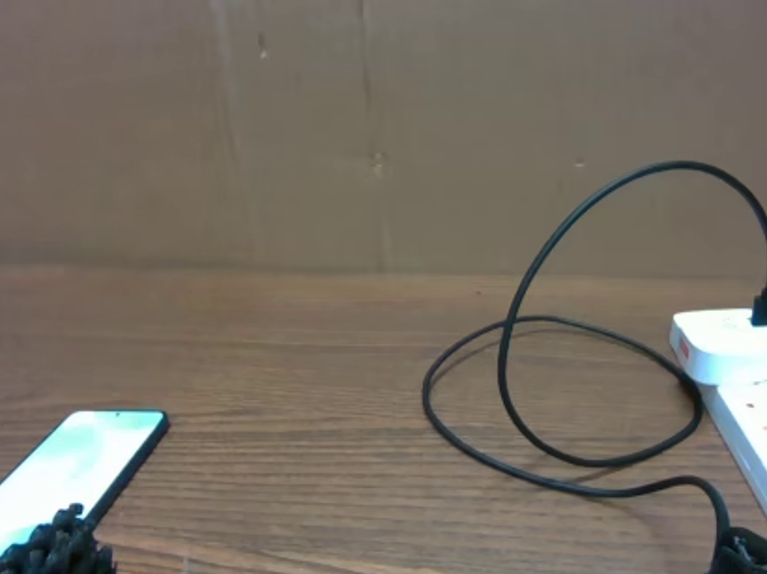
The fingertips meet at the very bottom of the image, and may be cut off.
Prompt: How far are the pincers' tips from the phone located at (79, 466)?
a) 1238 millimeters
b) 661 millimeters
c) 353 millimeters
d) 2316 millimeters
Response: c

